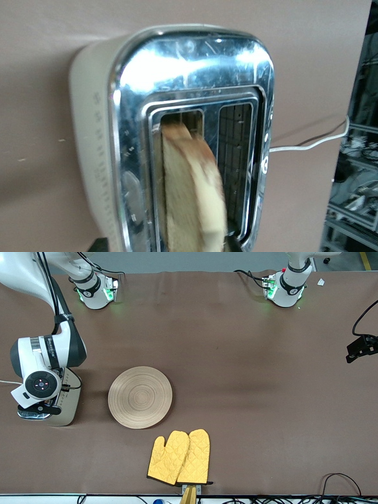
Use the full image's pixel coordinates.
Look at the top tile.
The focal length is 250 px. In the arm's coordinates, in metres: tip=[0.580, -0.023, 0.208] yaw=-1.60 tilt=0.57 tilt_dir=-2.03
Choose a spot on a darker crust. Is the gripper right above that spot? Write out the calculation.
Darker crust: at (191, 199)
Going straight down, the gripper lands at: (146, 220)
Error right in the picture ≈ 0.021 m
Error up in the picture ≈ 0.028 m
Picture right, in the arm's axes = (cos(yaw), sin(yaw)) = (cos(-1.60), sin(-1.60)) = (-0.029, -1.000)
Picture up, in the arm's axes = (-sin(yaw), cos(yaw)) = (1.000, -0.029)
Move = error right · picture right + error up · picture up = 0.021 · (-0.029, -1.000) + 0.028 · (1.000, -0.029) = (0.027, -0.022) m
Goal = tip + move = (0.580, -0.023) + (0.027, -0.022) = (0.607, -0.045) m
Distance to move = √(0.027² + (-0.022)²) = 0.035 m
Lined up (within 0.02 m)? 0.035 ≥ 0.02, so no
